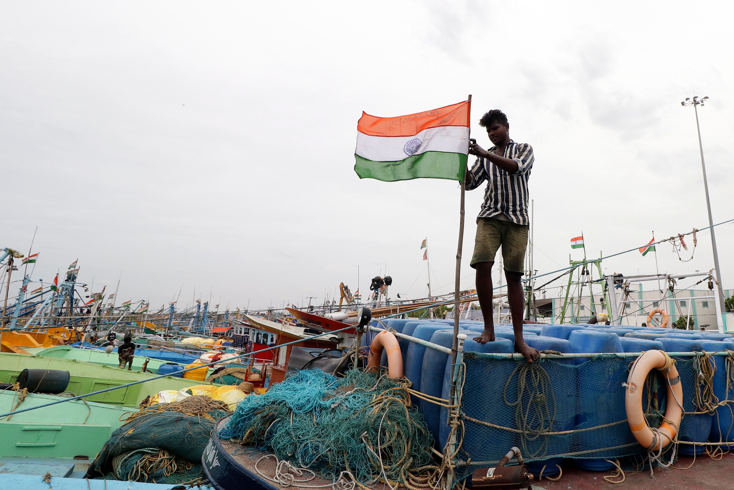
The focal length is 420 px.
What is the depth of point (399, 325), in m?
5.406
